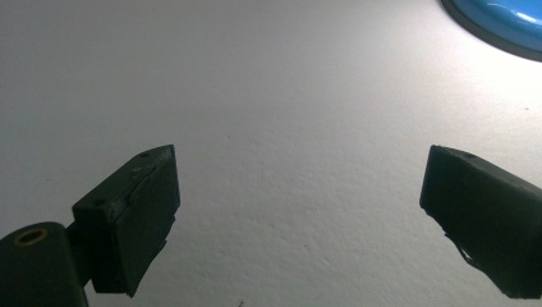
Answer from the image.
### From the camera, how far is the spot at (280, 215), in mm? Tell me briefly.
Somewhere near 136 mm.

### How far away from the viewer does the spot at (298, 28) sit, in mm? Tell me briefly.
Approximately 222 mm.

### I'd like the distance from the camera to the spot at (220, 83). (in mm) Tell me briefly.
Somewhere near 178 mm.

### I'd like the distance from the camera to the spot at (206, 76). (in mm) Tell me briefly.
Looks like 180 mm.

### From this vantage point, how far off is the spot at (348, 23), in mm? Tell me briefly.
Around 236 mm.

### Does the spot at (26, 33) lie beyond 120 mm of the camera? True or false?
true

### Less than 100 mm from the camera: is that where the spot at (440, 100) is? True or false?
false

